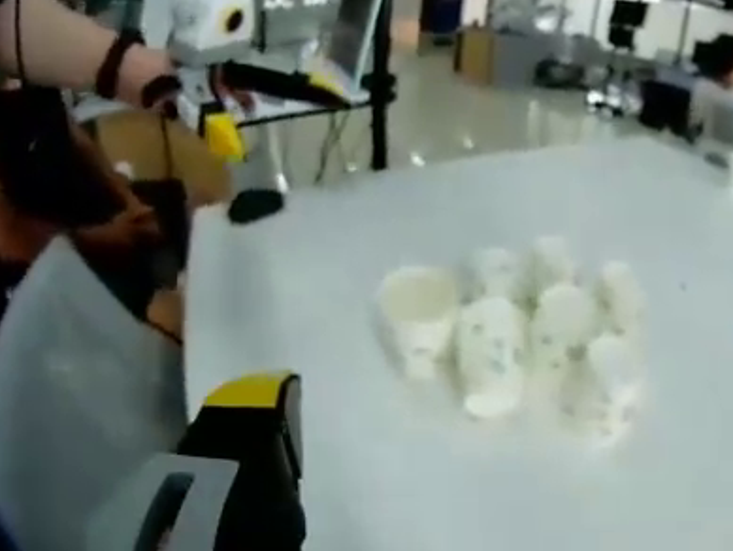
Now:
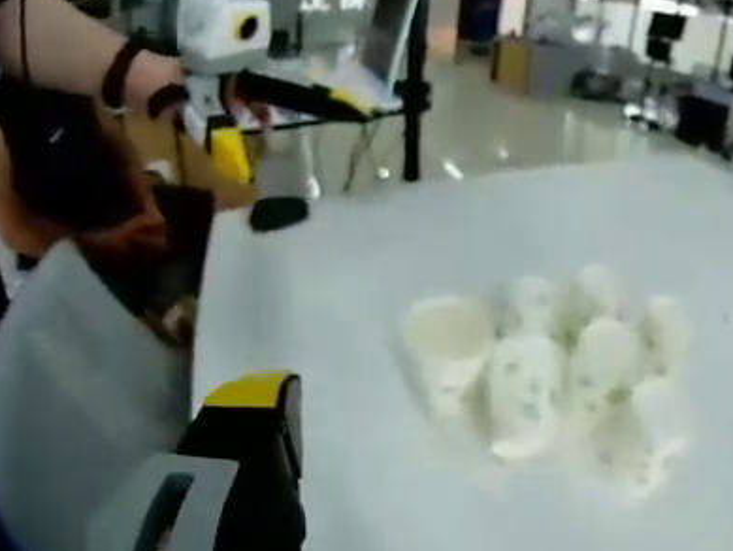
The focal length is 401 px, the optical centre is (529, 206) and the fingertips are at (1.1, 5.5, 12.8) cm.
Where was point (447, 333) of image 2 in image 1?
[417, 299]
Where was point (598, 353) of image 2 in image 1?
[556, 315]
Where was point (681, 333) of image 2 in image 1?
[633, 295]
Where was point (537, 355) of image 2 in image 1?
[501, 317]
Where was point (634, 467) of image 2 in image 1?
[594, 417]
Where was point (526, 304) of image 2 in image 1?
[490, 273]
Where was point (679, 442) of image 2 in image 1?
[635, 392]
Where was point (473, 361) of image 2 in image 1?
[441, 323]
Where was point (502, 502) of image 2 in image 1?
[475, 454]
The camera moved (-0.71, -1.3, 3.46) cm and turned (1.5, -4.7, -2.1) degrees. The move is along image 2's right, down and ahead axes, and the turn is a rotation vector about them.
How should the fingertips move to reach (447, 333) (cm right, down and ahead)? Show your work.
Same point in image 1: (417, 299)
Lens distortion: small
Without the rotation = (417, 299) rotated by (-1.5, 4.7, 2.1) degrees = (448, 305)
Shift in y = 305 − 333 = -28 px
Pixels from centre = 305 − 206 = 99 px
Depth = (focal length × move down − pixels from centre × move ahead) / shift = (401 × (-1.3) − 99 × 3.46) / (-28) = (-521.3 − 342.54) / (-28) = -863.84 / (-28) = 30.9 cm
Right of the camera ≈ -6.6 cm
Down from the camera ≈ 10.3 cm
From the fingertips = (right, down, depth) − fingertips = (-6.6, 10.3, 30.9) − (1.1, 5.5, 12.8) = (-7.7, 4.8, 18.1) cm
Would the fingertips close on that exact spot? no
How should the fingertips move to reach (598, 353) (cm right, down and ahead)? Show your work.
Same point in image 1: (556, 315)
Lens distortion: too large to triangulate
Depth by eye ≈ 28.7 cm
Right of the camera ≈ 5.2 cm
Down from the camera ≈ 11.2 cm
From the fingertips = (right, down, depth) − fingertips = (5.2, 11.2, 28.7) − (1.1, 5.5, 12.8) = (4.1, 5.7, 15.9) cm
Would the fingertips close on that exact spot? no
